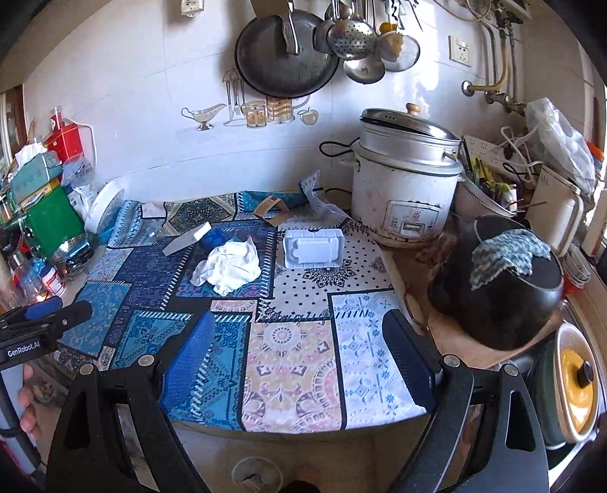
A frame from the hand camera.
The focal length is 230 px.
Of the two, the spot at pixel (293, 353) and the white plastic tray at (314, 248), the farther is the white plastic tray at (314, 248).
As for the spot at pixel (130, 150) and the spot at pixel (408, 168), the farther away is the spot at pixel (130, 150).
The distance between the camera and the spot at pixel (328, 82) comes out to four hundred fifty-five millimetres.
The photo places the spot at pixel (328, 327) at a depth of three hundred forty-four millimetres.
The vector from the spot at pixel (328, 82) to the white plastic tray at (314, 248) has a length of four hundred ten millimetres.
